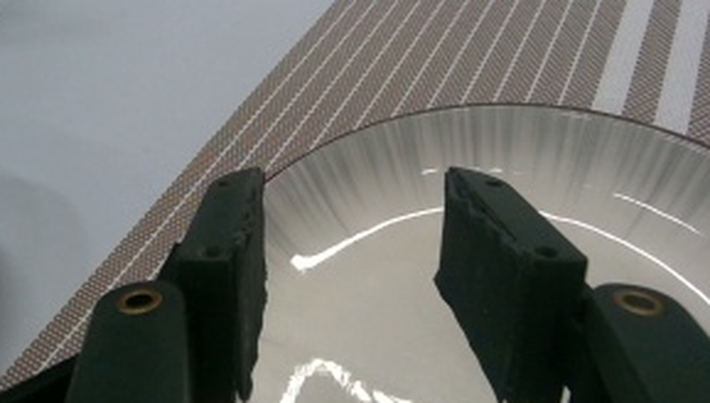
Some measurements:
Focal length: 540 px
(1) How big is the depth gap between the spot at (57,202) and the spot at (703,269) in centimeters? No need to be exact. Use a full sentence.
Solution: Relative to the camera, the spot at (57,202) is deeper than the spot at (703,269) by 8 centimetres.
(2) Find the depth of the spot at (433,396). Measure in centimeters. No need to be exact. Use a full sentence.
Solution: The camera sees the spot at (433,396) at a depth of 15 centimetres.
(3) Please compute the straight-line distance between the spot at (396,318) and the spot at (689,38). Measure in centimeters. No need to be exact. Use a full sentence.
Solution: The 3D distance between the spot at (396,318) and the spot at (689,38) comes to 19 centimetres.
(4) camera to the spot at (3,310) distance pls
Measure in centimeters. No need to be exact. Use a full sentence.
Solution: From where the picture was taken, the spot at (3,310) is about 20 centimetres away.
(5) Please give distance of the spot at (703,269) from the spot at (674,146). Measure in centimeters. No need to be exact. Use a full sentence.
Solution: The spot at (703,269) and the spot at (674,146) sit about 4 centimetres from each other.
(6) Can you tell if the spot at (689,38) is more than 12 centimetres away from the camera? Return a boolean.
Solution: True
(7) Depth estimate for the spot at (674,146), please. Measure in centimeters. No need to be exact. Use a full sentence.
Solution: From where the picture was taken, the spot at (674,146) is about 16 centimetres away.
